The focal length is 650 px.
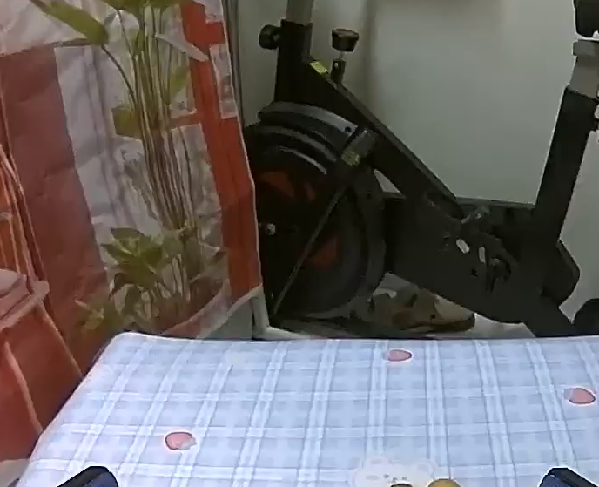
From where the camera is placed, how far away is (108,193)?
3.467 ft

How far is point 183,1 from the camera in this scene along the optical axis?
111.7 cm

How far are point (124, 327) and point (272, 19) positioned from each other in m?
0.881

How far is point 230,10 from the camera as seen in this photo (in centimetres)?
160.9

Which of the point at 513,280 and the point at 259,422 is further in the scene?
the point at 513,280

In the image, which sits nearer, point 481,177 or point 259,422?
point 259,422

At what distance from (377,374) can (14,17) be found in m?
0.720

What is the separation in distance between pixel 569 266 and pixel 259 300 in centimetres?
66.3

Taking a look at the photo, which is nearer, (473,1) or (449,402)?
(449,402)

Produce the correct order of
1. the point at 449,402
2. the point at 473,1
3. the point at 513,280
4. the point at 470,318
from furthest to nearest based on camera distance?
1. the point at 470,318
2. the point at 473,1
3. the point at 513,280
4. the point at 449,402

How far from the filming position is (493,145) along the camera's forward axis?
1.428 m

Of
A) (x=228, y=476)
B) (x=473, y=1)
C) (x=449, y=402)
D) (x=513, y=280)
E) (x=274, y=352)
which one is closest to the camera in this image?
(x=228, y=476)

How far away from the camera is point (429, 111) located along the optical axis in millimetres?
1489

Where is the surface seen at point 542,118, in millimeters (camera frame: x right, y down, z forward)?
(527, -282, 1342)

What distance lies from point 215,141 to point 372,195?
33.2 cm

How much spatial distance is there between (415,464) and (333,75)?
94.8cm

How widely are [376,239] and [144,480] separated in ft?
3.038

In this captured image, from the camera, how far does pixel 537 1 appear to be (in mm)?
1247

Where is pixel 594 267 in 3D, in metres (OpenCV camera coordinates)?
(0.681, 0.043, 1.402)

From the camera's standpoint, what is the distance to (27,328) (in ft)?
3.104

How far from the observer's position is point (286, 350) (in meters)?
0.649

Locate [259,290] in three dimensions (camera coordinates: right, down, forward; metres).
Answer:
(-0.087, 0.102, 1.423)

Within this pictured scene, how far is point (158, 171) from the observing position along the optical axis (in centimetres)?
113.9
